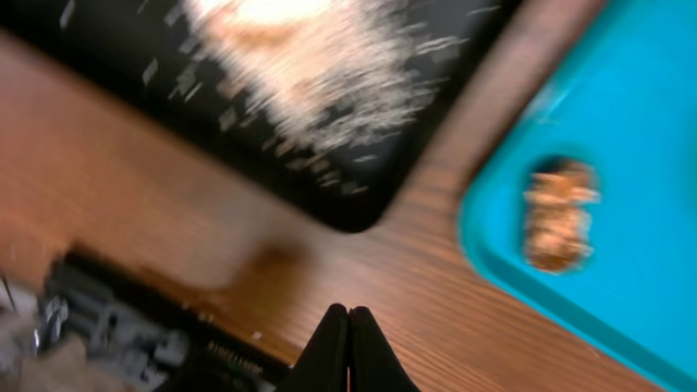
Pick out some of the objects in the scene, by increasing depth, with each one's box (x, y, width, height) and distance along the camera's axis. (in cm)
- blue tray: [458, 0, 239, 391]; 19.9 cm
- brown food piece: [525, 161, 73, 111]; 20.5 cm
- white powder pile: [184, 0, 236, 150]; 21.0 cm
- black tray: [0, 0, 522, 232]; 21.6 cm

